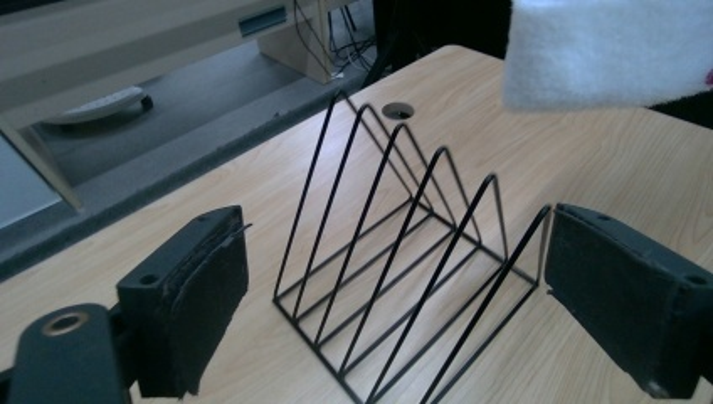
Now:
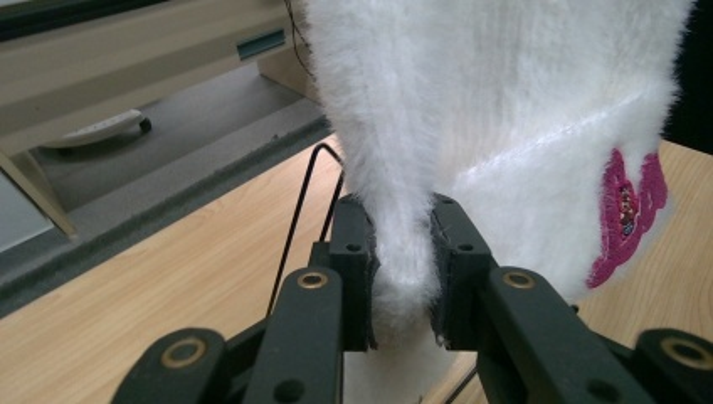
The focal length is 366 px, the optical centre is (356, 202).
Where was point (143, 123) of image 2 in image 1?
[145, 101]
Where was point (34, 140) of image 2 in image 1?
[41, 113]
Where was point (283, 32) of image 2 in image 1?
[284, 9]
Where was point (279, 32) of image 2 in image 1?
[281, 9]
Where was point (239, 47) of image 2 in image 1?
[241, 24]
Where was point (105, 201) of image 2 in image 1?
[109, 176]
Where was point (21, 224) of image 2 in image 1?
[29, 197]
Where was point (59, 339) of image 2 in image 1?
[96, 278]
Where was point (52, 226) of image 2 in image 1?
[60, 199]
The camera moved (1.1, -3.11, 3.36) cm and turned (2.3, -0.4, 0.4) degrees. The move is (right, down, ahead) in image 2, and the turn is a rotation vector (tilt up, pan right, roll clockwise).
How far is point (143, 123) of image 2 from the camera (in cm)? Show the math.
In image 1: (145, 101)
Lens distortion: small
Without the rotation = (145, 101) rotated by (-2.3, 0.4, -0.4) degrees = (150, 118)
Disparity in x = 150 - 143 = 7 px, too small to triangulate
Depth by eye ≈ 165.8 cm
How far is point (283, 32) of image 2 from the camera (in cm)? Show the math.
In image 1: (284, 9)
Lens distortion: small
Without the rotation = (284, 9) rotated by (-2.3, 0.4, -0.4) degrees = (287, 28)
Disparity in x = 287 - 283 = 4 px, too small to triangulate
Depth by eye ≈ 145.2 cm
